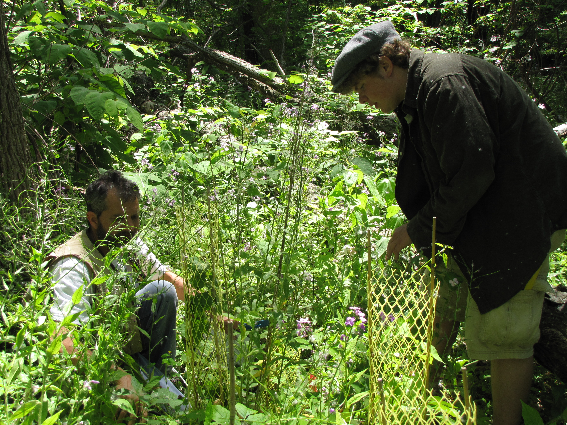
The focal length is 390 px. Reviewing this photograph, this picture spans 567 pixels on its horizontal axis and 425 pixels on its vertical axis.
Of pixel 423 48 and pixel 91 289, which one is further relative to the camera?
pixel 423 48

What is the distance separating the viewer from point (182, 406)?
1666 millimetres

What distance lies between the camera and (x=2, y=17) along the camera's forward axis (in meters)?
2.11

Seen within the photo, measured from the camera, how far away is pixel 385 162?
340 centimetres

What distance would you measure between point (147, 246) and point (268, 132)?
1.36 metres

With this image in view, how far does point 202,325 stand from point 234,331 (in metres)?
0.14

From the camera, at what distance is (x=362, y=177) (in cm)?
250

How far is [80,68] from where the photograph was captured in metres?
2.88

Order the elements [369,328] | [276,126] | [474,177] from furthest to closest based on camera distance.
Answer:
[276,126], [474,177], [369,328]

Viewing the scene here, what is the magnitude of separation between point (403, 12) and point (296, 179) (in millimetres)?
6239

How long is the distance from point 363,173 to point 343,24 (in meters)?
5.53

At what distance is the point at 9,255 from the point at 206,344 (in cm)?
106

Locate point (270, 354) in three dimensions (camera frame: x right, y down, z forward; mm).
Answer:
(-49, 532, 1441)

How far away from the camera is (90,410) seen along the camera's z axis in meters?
1.09

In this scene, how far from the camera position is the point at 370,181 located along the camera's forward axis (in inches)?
96.0

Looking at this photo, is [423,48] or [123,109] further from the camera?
[423,48]

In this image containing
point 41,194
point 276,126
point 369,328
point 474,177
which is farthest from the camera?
point 276,126

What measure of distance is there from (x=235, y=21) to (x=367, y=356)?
929 centimetres

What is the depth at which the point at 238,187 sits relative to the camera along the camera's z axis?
1693 millimetres

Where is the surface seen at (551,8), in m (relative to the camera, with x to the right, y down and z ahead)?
(3.21, -2.45, 4.63)

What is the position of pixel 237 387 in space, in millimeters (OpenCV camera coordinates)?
(-166, 626, 1377)

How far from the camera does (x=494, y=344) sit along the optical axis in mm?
1664
